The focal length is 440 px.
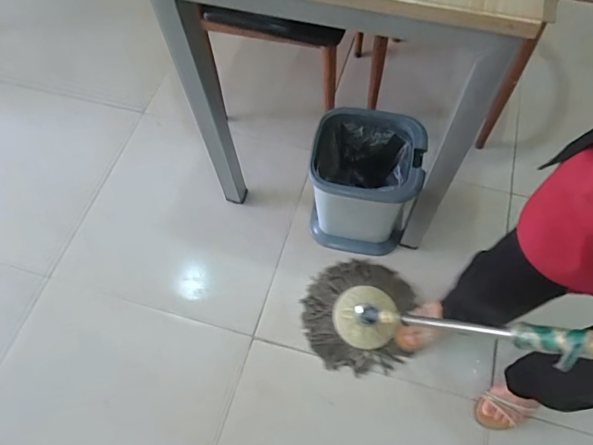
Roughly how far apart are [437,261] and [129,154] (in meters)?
0.95

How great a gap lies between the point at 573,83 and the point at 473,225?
0.66 meters

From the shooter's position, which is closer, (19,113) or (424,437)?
(424,437)

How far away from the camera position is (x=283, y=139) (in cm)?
143.9

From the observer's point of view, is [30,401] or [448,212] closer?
[30,401]

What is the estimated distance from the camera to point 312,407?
41.23 inches

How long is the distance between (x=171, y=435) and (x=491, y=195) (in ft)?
3.54

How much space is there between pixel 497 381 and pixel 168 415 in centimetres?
77.8

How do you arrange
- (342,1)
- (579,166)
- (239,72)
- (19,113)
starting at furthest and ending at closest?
(19,113) > (239,72) > (342,1) > (579,166)

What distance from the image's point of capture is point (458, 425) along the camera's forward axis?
1026mm

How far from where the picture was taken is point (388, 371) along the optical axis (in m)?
1.07

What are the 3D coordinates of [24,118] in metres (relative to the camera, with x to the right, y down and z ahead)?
(-0.970, -0.372, 1.614)

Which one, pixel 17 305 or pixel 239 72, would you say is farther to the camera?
pixel 239 72

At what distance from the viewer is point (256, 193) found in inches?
51.04

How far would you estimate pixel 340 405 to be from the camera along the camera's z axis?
1.05m

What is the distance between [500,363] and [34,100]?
1.69 m

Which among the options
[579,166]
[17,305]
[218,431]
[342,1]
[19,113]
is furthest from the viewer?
[19,113]

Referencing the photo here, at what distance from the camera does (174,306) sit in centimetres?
116.9

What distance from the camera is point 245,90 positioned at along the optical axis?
137.9 cm

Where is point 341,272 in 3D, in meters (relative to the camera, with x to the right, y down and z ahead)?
(0.120, 0.135, 1.178)

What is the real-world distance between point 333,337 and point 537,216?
0.66m

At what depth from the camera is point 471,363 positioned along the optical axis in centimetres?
105.0

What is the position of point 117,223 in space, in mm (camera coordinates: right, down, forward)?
(-517, 3, 1297)
